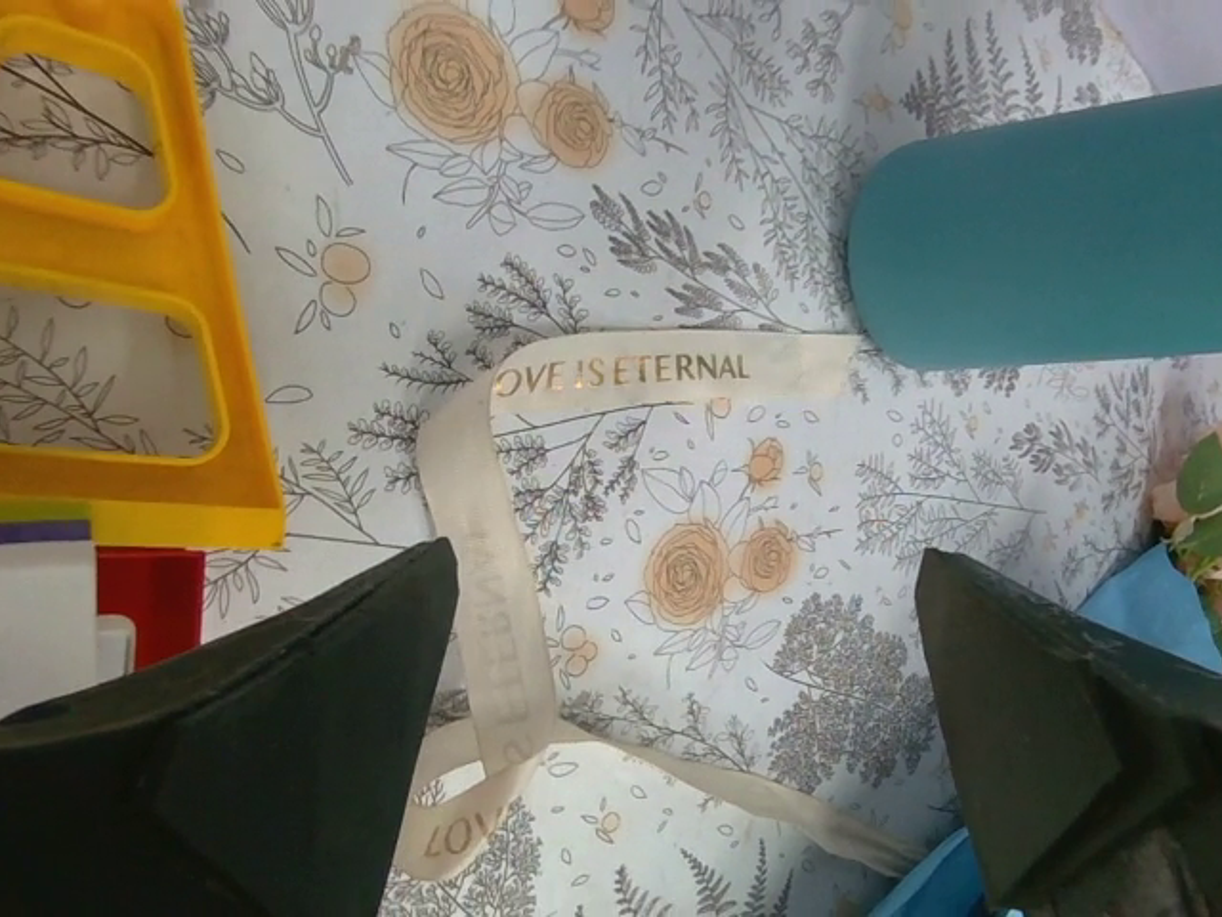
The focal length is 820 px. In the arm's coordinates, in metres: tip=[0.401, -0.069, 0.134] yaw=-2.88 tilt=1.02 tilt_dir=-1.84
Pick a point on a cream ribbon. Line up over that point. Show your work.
Cream ribbon: at (608, 371)
Going straight down, the gripper lands at: (430, 513)
Error right in the picture ≈ 0.062 m
Error up in the picture ≈ 0.045 m
Picture right, in the arm's axes = (cos(yaw), sin(yaw)) = (cos(-2.88), sin(-2.88)) = (-0.966, -0.259)
Picture up, in the arm's axes = (-sin(yaw), cos(yaw)) = (0.259, -0.966)
Move = error right · picture right + error up · picture up = 0.062 · (-0.966, -0.259) + 0.045 · (0.259, -0.966) = (-0.048, -0.060) m
Goal = tip + move = (0.401, -0.069) + (-0.048, -0.060) = (0.353, -0.129) m
Length of the move = √((-0.048)² + (-0.060)²) = 0.077 m
Lined up before the move (within 0.02 m)? 0.077 ≥ 0.02, so no
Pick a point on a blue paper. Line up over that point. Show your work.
Blue paper: at (1142, 602)
Going straight down, the gripper lands at: (430, 513)
Error right in the picture ≈ 0.423 m
Error up in the picture ≈ -0.078 m
Picture right, in the arm's axes = (cos(yaw), sin(yaw)) = (cos(-2.88), sin(-2.88)) = (-0.966, -0.259)
Picture up, in the arm's axes = (-sin(yaw), cos(yaw)) = (0.259, -0.966)
Move = error right · picture right + error up · picture up = 0.423 · (-0.966, -0.259) + (-0.078) · (0.259, -0.966) = (-0.429, -0.034) m
Goal = tip + move = (0.401, -0.069) + (-0.429, -0.034) = (-0.028, -0.103) m
Length of the move = √((-0.429)² + (-0.034)²) = 0.430 m
Lined up before the move (within 0.02 m)? 0.430 ≥ 0.02, so no
